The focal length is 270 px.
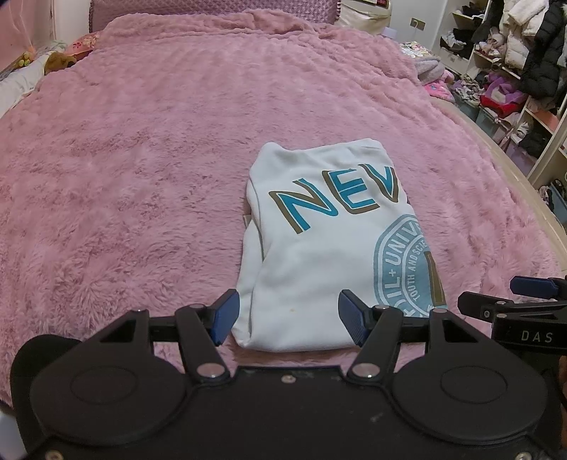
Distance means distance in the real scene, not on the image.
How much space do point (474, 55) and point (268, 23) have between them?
167.5 cm

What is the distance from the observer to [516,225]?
34.6cm

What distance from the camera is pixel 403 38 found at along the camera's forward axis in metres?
1.780

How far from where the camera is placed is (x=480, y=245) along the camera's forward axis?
30.7 cm

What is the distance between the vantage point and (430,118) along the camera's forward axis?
0.608 metres

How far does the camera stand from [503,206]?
37.1 centimetres

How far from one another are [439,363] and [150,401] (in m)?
0.073

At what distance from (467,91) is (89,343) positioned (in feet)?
8.063

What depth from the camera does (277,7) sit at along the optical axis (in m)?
1.325

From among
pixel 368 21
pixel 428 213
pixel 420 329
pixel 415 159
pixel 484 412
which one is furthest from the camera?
pixel 368 21

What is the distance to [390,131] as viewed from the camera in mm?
500

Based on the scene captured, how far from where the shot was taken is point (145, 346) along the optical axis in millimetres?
65

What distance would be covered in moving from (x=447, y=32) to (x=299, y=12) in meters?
1.479

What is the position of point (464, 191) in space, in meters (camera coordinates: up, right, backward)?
(0.067, 0.299, -0.386)

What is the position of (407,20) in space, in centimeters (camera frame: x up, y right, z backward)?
(188.5, 104.2, -164.5)

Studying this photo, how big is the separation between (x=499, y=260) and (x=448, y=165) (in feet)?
0.747

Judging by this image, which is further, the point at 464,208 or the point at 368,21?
the point at 368,21

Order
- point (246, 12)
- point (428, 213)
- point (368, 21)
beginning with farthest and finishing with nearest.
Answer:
point (368, 21), point (246, 12), point (428, 213)

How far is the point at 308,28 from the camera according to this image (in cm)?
116.8

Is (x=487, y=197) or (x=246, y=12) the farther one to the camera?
(x=246, y=12)

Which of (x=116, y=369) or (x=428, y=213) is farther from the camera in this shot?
(x=428, y=213)

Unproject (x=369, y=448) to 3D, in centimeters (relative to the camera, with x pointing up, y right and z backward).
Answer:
(-4.1, 1.5, -3.6)

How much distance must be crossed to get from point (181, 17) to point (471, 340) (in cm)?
183.9
